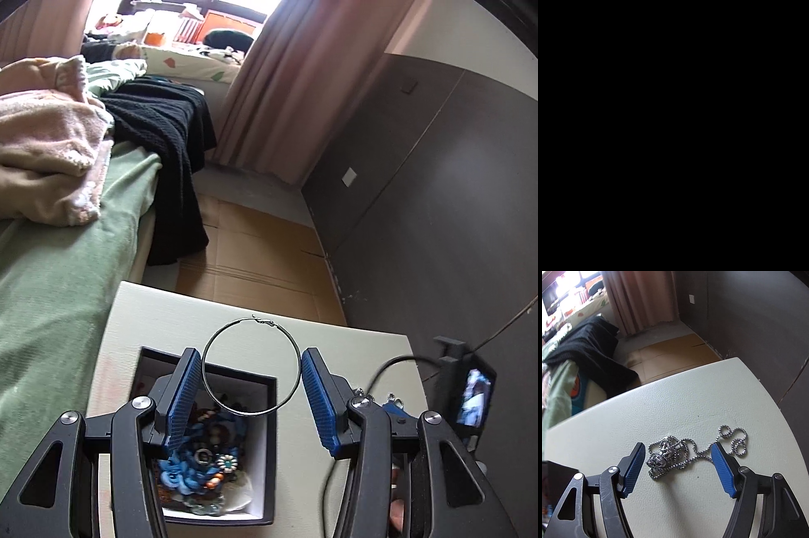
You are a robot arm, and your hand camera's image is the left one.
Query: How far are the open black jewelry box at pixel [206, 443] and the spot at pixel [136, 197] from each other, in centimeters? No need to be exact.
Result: Looks like 35 cm.
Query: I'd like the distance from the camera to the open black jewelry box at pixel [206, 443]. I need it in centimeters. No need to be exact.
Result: Around 15 cm.
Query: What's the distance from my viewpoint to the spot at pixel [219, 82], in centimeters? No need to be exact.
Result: Depth: 112 cm.
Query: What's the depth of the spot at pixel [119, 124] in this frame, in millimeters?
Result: Depth: 384 mm.
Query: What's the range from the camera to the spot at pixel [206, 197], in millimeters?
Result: Maybe 1173 mm.
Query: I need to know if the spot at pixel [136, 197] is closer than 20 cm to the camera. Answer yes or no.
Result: No.
